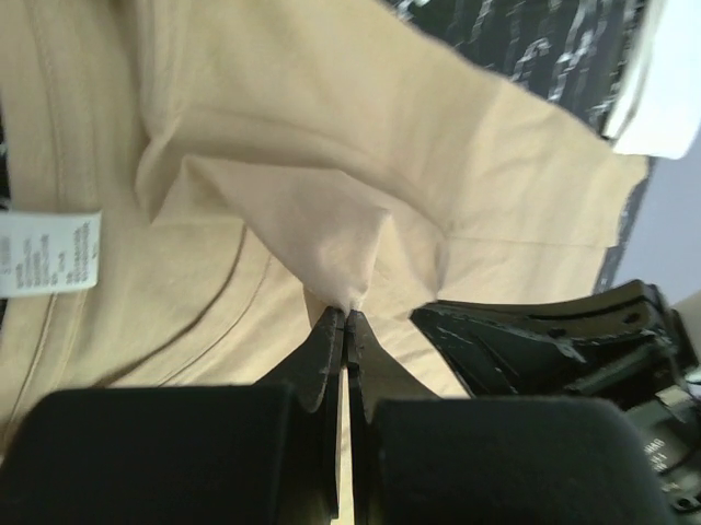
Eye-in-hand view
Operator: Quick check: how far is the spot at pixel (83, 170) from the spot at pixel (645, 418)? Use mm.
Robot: about 247 mm
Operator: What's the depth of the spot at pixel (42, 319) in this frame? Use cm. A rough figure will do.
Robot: about 16 cm
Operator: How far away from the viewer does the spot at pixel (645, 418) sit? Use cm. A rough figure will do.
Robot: about 18 cm
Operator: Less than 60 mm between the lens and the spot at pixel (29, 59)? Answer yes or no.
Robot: no
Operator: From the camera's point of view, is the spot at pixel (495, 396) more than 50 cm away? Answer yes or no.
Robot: no
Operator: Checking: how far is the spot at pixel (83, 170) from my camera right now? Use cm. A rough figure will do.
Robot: about 15 cm
